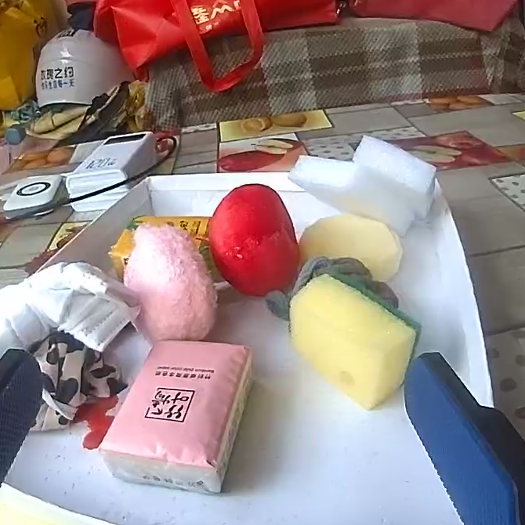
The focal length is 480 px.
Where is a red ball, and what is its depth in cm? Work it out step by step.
Position in the image: (253, 241)
Endpoints: (235, 188), (269, 294)
Span in pixels = √((269 − 235)² + (294 − 188)²) = 111 px
Real span ≈ 6.5 cm
Depth = focal length × real span ÷ span in pixels = 480 × 6.5 ÷ 111 = 28.1 cm
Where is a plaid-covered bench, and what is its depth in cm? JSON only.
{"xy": [347, 57], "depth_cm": 77.4}
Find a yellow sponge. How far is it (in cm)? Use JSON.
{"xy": [351, 339], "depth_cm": 20.3}
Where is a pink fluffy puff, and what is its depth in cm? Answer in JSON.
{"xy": [171, 292], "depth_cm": 24.0}
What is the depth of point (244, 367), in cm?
21.3
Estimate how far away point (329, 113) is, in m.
0.69
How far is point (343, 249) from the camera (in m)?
0.30
